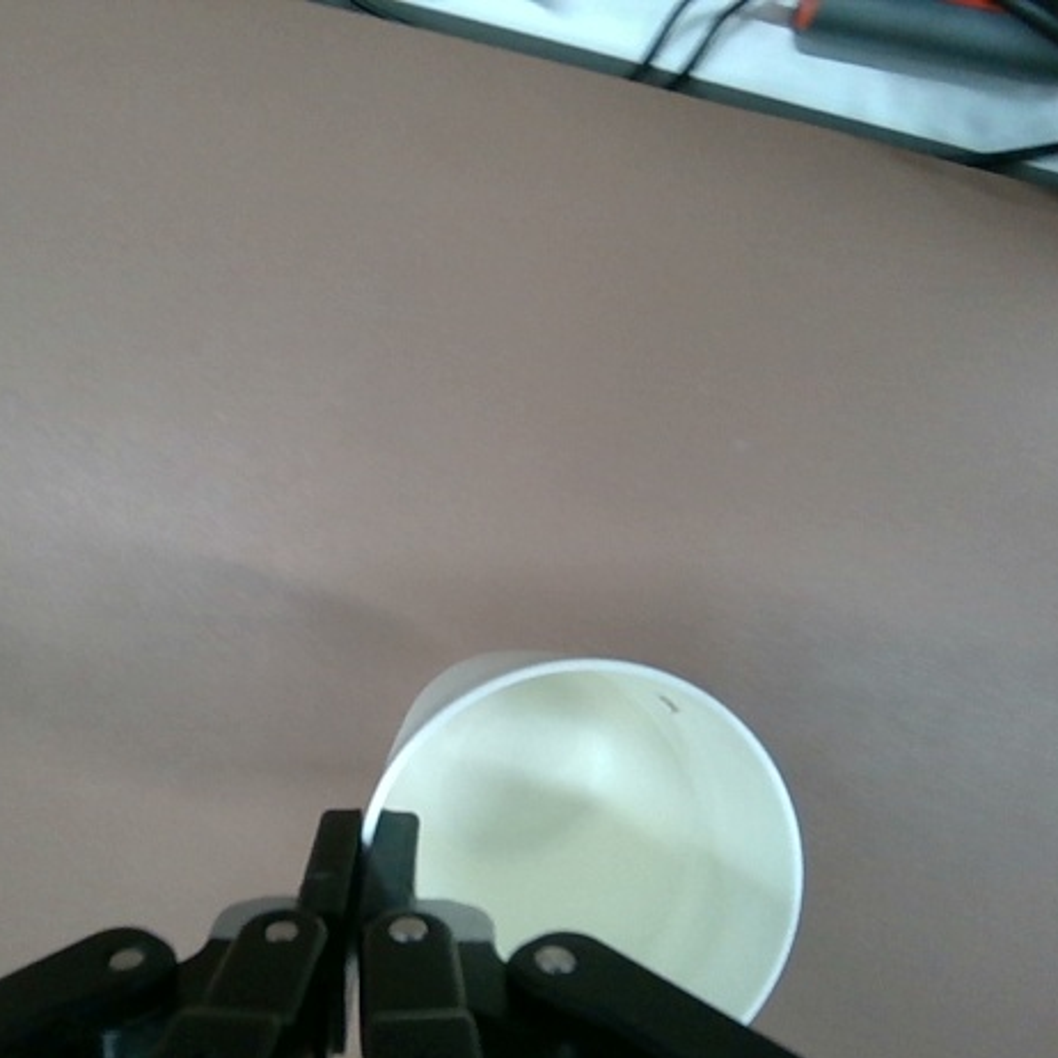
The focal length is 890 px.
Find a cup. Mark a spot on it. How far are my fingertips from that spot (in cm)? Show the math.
Where the fingertips would meet: pixel (366, 895), depth ≈ 16.4 cm
Cup: pixel (608, 834), depth ≈ 20.9 cm
Forward = object depth - fingertip depth = 20.9 - 16.4 = 4.5 cm
Right of the fingertips ≈ 5.4 cm
Down from the fingertips ≈ 0.3 cm
Total distance = √(forward² + right² + down²) = √(4.5² + 5.4² + 0.3²) = 7.0 cm
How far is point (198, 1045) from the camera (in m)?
0.089
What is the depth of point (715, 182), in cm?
30.4
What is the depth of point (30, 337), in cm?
29.9
